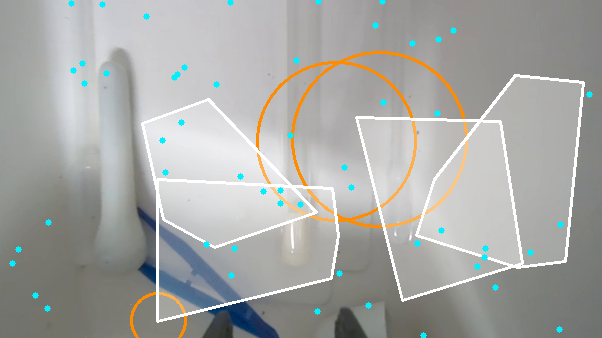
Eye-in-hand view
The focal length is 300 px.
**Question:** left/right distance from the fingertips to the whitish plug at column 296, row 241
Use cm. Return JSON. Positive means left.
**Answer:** {"left_cm": -1.2}

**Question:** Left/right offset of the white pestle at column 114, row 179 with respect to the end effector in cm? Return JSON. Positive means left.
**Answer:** {"left_cm": 8.8}

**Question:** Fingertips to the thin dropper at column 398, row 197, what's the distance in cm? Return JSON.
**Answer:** {"value_cm": 9.9}

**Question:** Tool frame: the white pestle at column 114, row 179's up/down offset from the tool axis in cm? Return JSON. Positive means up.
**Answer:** {"up_cm": 0.3}

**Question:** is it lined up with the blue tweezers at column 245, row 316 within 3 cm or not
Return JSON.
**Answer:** {"value": false}

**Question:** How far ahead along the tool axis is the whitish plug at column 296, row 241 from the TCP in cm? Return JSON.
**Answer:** {"value_cm": 7.0}

